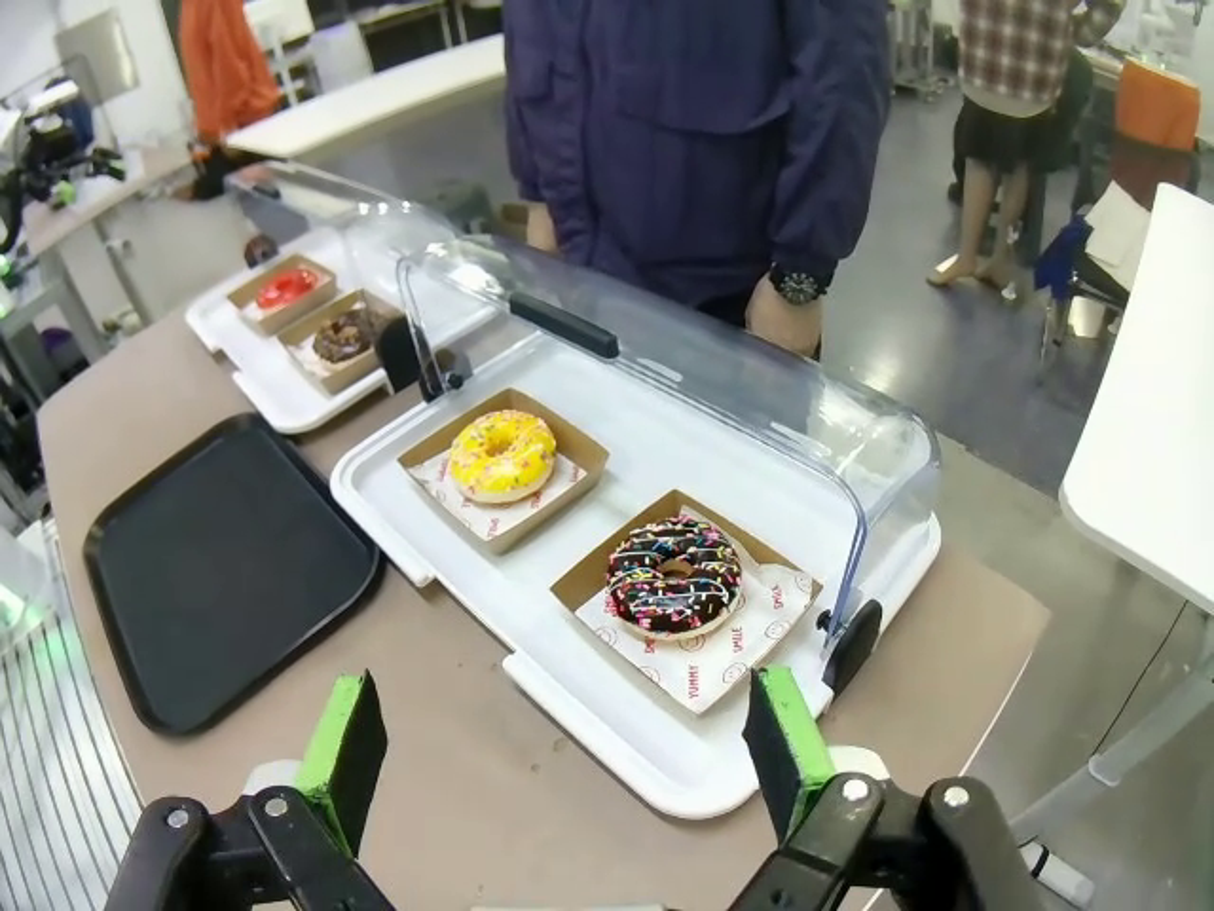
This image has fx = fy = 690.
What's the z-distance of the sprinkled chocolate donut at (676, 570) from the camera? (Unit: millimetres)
~461 mm
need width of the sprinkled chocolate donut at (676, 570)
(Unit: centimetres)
~9.2 cm
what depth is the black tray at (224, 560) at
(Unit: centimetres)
~56.1 cm
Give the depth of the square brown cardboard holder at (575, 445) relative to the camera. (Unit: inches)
~23.0 in
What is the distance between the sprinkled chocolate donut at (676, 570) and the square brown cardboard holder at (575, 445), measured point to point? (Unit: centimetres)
~16.8 cm
